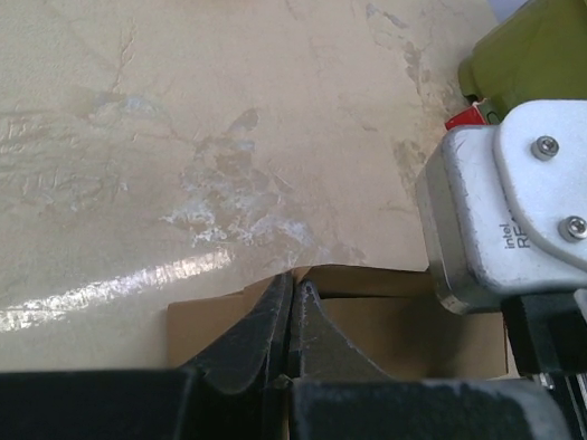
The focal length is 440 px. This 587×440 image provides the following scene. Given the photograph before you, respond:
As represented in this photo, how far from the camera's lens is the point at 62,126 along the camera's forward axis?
0.828 feet

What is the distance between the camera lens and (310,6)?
415 mm

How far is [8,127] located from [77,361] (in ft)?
0.42

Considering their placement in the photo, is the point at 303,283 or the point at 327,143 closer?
the point at 303,283

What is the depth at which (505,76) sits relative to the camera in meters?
0.48

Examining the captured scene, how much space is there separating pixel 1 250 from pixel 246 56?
22.1 centimetres

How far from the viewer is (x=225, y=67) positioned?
332 mm

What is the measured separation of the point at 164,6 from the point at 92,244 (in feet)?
0.61

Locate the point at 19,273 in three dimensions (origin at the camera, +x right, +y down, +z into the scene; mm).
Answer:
(-133, 26, 219)

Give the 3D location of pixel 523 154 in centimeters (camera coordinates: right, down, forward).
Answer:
(5.1, -1.5, 9.4)

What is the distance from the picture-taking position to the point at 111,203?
25.4 centimetres

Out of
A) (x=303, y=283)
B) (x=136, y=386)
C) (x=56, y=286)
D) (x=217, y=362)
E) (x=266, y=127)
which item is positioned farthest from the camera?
(x=266, y=127)

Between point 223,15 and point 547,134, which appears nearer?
point 547,134

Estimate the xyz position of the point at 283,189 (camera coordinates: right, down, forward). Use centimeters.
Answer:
(-0.7, -2.3, 32.5)

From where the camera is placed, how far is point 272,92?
0.35 m

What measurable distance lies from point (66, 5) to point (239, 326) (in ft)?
0.89

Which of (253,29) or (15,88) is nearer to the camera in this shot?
(15,88)

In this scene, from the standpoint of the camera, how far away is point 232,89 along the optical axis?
328 mm

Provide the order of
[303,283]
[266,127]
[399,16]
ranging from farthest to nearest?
[399,16], [266,127], [303,283]

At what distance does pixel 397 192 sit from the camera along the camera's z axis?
398mm

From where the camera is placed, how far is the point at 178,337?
0.24 metres

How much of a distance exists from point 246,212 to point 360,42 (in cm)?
24.7

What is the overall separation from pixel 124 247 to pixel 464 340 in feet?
0.64
